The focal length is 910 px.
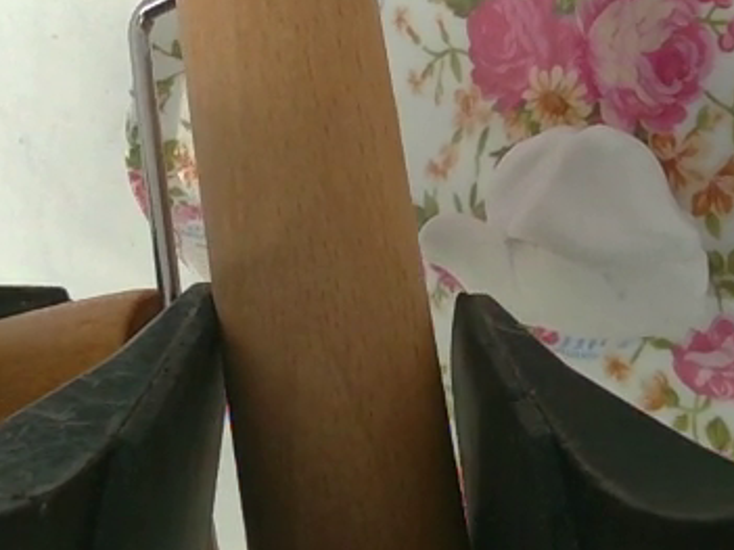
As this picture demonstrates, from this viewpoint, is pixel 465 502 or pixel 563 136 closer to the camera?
pixel 465 502

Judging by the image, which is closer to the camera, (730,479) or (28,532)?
(28,532)

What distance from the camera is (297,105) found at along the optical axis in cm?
12.0

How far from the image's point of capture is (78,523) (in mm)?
61

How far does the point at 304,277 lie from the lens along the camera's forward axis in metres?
0.119

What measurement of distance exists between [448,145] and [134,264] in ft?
0.671

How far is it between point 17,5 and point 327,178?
13.74 inches

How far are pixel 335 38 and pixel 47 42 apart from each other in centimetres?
31.5

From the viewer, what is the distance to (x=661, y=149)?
177mm

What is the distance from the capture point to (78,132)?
0.396 m

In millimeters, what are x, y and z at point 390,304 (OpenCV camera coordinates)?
(3, 4, 121)

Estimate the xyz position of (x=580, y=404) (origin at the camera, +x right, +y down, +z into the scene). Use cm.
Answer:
(2.2, 1.3, 9.6)

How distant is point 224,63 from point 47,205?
1.173 ft

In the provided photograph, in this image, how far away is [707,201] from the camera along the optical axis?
0.572ft

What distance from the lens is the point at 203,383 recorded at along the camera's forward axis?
0.107 meters

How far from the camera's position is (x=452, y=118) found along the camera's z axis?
219 mm

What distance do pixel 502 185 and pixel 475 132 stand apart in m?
0.014

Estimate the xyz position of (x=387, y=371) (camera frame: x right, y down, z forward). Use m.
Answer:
(0.003, 0.012, 0.120)

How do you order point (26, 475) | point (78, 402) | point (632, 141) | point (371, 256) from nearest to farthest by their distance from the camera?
point (26, 475) → point (78, 402) → point (371, 256) → point (632, 141)

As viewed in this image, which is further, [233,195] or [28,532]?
[233,195]

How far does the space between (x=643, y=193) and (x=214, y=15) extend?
99mm

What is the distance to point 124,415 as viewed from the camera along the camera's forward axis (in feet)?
0.301

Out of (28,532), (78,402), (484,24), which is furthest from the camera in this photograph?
(484,24)
